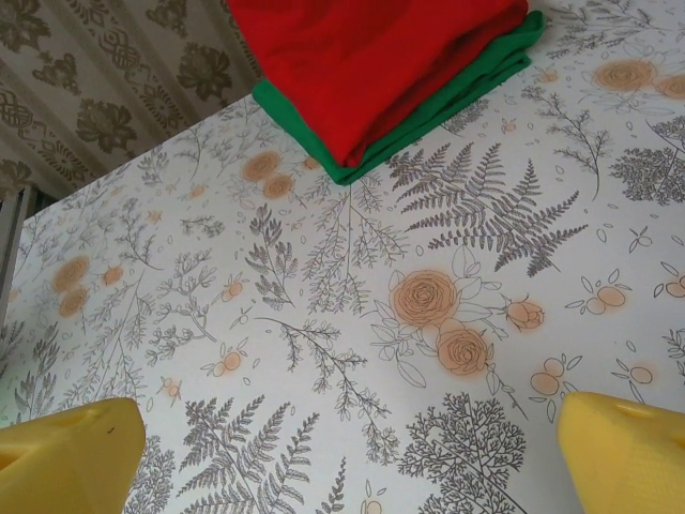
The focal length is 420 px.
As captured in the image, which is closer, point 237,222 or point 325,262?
point 325,262

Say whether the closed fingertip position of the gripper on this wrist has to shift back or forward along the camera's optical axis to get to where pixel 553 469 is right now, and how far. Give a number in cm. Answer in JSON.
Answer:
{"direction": "forward", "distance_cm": 8.9}

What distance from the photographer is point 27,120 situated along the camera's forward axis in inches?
18.88

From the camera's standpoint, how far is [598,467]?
81 millimetres

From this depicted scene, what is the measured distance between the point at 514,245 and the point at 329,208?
0.459 feet

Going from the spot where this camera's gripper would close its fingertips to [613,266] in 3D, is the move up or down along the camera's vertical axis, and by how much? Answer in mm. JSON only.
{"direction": "up", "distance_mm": 30}

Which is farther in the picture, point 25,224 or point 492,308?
point 25,224

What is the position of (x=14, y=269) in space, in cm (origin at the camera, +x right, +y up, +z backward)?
(-33.6, -1.3, -41.9)

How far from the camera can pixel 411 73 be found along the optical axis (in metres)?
0.307

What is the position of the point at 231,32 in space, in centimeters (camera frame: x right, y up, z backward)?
(-13.9, 27.3, -50.5)

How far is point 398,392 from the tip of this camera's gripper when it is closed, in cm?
13.9

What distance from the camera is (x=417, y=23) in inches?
12.56

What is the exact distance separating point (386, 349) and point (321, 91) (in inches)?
7.87

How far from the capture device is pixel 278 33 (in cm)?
32.6

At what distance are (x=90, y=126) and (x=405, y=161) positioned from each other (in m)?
0.412

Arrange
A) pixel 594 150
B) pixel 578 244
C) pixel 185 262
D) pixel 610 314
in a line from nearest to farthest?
pixel 610 314, pixel 578 244, pixel 594 150, pixel 185 262

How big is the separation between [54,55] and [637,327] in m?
0.583

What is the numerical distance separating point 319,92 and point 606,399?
290mm

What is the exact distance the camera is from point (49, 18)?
430mm

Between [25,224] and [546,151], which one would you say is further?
[25,224]

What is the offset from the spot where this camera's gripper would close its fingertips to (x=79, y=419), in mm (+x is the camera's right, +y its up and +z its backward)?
(-53, 4, 13)

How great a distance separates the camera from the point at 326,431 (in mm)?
223

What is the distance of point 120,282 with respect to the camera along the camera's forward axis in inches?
13.92

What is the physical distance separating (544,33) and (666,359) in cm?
31.2

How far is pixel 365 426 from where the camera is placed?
0.717 feet

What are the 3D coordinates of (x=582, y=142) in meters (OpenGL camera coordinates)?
(0.164, 0.079, -0.287)

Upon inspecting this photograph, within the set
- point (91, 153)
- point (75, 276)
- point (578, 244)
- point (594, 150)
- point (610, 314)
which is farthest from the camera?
point (91, 153)
